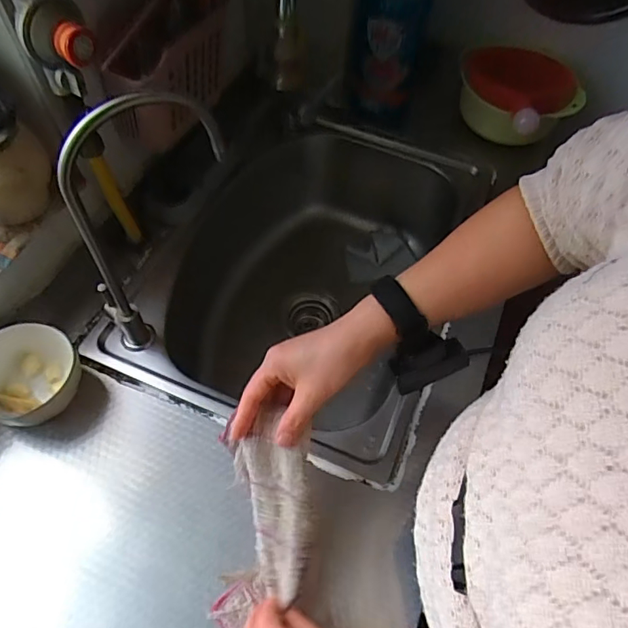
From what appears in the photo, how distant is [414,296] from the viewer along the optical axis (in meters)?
0.427

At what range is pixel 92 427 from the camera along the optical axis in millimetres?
581

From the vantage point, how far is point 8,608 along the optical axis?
479 millimetres

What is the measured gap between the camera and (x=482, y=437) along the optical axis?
1.041ft

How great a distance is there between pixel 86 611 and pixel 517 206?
0.538 m

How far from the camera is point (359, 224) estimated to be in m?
0.980

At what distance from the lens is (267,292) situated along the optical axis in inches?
36.64

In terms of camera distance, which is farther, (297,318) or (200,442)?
(297,318)

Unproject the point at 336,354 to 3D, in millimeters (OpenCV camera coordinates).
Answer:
(20, 35, 415)

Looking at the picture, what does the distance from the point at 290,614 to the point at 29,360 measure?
1.382 feet

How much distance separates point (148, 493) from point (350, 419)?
346 millimetres

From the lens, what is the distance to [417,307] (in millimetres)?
431

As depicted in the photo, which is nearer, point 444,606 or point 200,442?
point 444,606

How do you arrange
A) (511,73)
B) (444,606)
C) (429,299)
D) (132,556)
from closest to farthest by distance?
(444,606) → (429,299) → (132,556) → (511,73)

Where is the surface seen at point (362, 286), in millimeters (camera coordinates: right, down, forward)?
(99, -54, 973)

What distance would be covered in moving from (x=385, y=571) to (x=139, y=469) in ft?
1.038

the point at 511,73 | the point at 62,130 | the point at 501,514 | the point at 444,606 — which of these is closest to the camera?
the point at 501,514

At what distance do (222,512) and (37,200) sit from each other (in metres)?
0.393

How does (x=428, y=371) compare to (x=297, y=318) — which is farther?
(x=297, y=318)

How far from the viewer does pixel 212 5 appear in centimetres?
61.5

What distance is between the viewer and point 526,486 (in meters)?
0.254

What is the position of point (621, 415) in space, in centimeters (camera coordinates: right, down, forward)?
(13.8, 4.5, 21.6)

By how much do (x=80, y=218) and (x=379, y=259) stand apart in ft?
2.051
